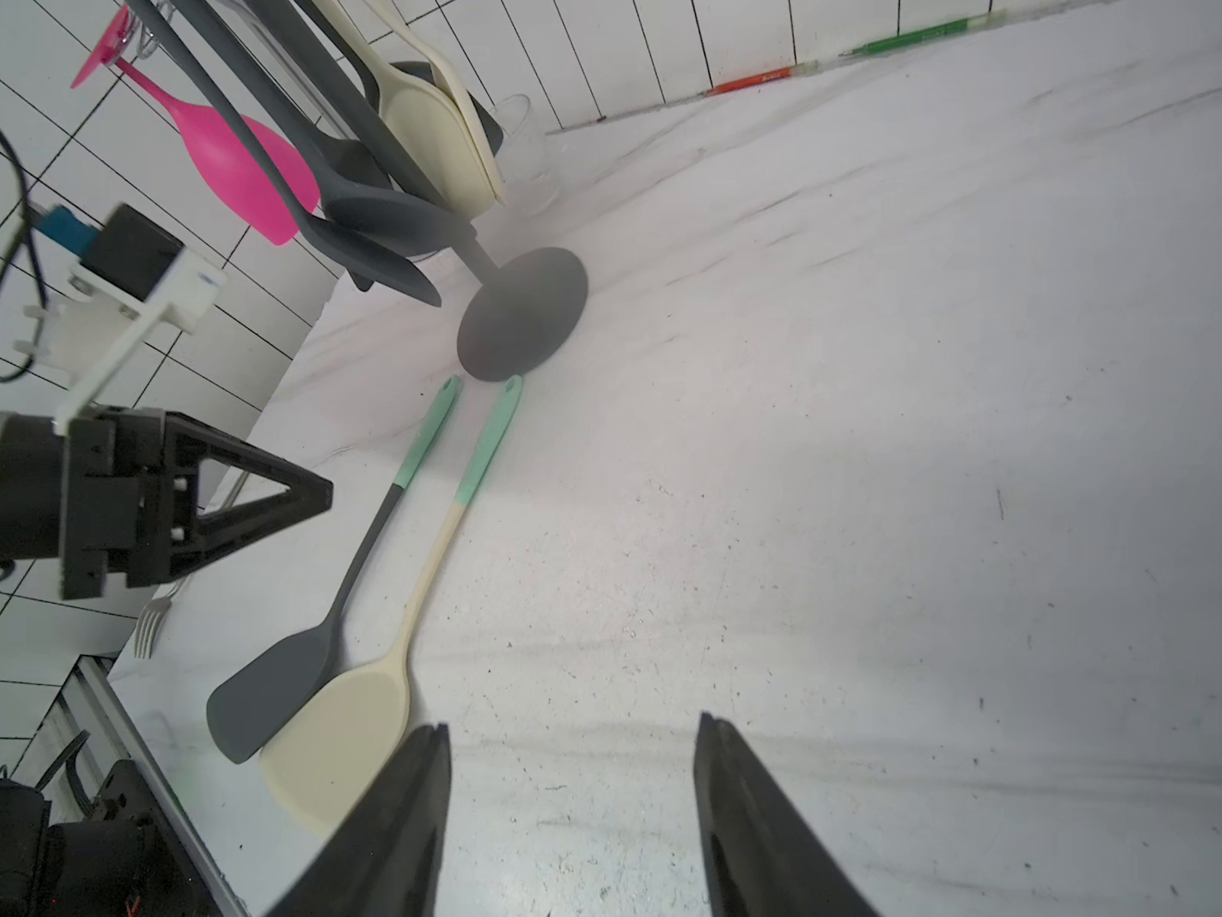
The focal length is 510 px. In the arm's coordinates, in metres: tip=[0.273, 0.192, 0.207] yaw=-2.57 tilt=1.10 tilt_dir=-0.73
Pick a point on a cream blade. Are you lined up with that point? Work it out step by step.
Cream blade: pixel (347, 737)
Spot straight below the gripper: (758, 791)
Offset right in the image ≈ -0.275 m
Offset up in the image ≈ 0.031 m
Image right, in the arm's axes = (cos(yaw), sin(yaw)) = (cos(-2.57), sin(-2.57)) = (-0.841, -0.541)
Image up, in the arm's axes = (-sin(yaw), cos(yaw)) = (0.541, -0.841)
Move = offset right × image right + offset up × image up = -0.275 × (-0.841, -0.541) + 0.031 × (0.541, -0.841) = (0.248, 0.123) m
New position = tip + move = (0.273, 0.192) + (0.248, 0.123) = (0.521, 0.315) m
Length of the move = √(0.248² + 0.123²) = 0.277 m
Lined up (within 0.02 m)? 0.277 ≥ 0.02, so no
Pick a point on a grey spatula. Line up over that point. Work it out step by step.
Grey spatula: pixel (275, 692)
Spot straight below the gripper: (758, 791)
Offset right in the image ≈ -0.336 m
Offset up in the image ≈ 0.059 m
Image right, in the arm's axes = (cos(yaw), sin(yaw)) = (cos(-2.57), sin(-2.57)) = (-0.841, -0.541)
Image up, in the arm's axes = (-sin(yaw), cos(yaw)) = (0.541, -0.841)
Move = offset right × image right + offset up × image up = -0.336 × (-0.841, -0.541) + 0.059 × (0.541, -0.841) = (0.314, 0.132) m
New position = tip + move = (0.273, 0.192) + (0.314, 0.132) = (0.587, 0.324) m
Length of the move = √(0.314² + 0.132²) = 0.341 m
Lined up to begin with (within 0.02 m)? 0.341 ≥ 0.02, so no
